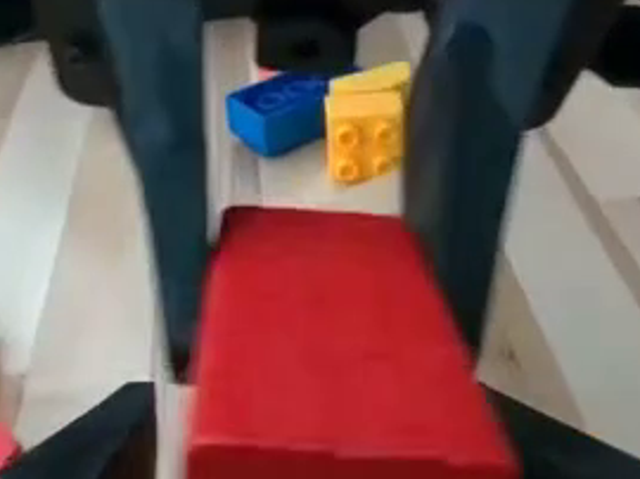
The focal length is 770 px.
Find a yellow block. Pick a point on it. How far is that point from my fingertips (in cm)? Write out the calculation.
Where the fingertips would meet: pixel (299, 421), depth ≈ 11.0 cm
Yellow block: pixel (366, 115), depth ≈ 32.3 cm
Forward = object depth - fingertip depth = 32.3 - 11.0 = 21.3 cm
Right of the fingertips ≈ 4.8 cm
Down from the fingertips ≈ -9.1 cm
Total distance = √(forward² + right² + down²) = √(21.3² + 4.8² + (-9.1)²) = 23.7 cm
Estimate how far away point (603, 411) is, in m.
0.23
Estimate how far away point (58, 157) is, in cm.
38.2
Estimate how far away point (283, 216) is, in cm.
11.6
